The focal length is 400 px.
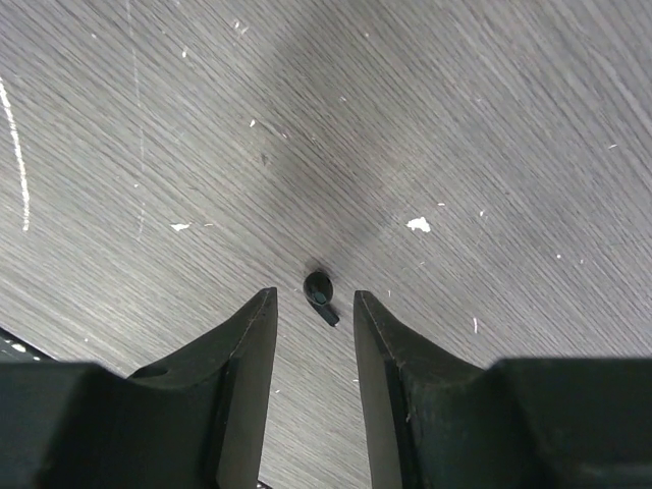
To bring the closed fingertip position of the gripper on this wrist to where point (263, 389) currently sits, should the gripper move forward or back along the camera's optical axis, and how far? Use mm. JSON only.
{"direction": "back", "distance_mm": 35}

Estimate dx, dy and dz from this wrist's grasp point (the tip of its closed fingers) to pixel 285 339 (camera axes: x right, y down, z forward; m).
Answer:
(-0.016, 0.029, 0.058)

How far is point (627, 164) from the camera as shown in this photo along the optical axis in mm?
163

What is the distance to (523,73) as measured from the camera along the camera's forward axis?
14.8cm

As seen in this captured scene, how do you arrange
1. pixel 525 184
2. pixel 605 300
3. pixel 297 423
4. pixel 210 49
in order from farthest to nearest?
pixel 297 423 → pixel 605 300 → pixel 525 184 → pixel 210 49

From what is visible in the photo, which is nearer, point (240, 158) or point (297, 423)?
point (240, 158)

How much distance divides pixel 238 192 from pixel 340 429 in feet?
0.509

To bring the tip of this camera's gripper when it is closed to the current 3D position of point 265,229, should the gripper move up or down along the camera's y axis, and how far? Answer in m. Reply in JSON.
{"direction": "up", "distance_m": 0.026}

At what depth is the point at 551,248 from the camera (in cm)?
18.1

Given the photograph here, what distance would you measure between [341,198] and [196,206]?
64 millimetres

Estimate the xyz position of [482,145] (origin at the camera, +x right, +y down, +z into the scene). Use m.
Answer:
(0.065, -0.042, 0.161)

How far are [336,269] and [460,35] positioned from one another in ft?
0.351

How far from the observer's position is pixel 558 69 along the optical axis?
0.147 m

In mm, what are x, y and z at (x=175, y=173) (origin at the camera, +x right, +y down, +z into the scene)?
(-61, -32, 168)

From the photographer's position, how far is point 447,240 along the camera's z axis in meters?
0.181

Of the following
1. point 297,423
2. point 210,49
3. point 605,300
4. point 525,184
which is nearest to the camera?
point 210,49

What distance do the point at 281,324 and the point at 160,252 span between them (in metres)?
0.068

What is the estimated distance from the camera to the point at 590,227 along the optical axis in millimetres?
176

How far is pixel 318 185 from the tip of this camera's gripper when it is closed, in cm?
4.9

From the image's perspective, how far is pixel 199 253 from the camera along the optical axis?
0.608 ft

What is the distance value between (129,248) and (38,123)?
0.061 metres

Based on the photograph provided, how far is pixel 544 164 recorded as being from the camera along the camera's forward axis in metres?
0.164

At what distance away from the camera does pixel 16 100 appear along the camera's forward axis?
0.155 meters

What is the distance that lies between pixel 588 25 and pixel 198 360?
0.168 meters

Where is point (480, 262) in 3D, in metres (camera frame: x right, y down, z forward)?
(0.074, 0.006, 0.185)

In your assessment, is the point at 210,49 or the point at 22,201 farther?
the point at 22,201

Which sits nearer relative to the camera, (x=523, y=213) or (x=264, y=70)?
(x=264, y=70)
